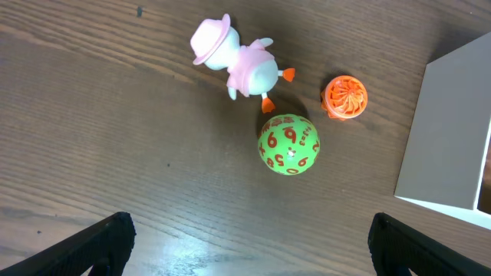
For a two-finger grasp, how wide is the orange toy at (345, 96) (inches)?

2.1 in

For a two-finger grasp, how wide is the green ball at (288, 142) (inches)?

2.5 in

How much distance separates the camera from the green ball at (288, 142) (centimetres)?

24.3 cm

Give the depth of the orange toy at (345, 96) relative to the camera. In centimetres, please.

29.4 cm

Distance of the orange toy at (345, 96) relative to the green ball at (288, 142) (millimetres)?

106 mm

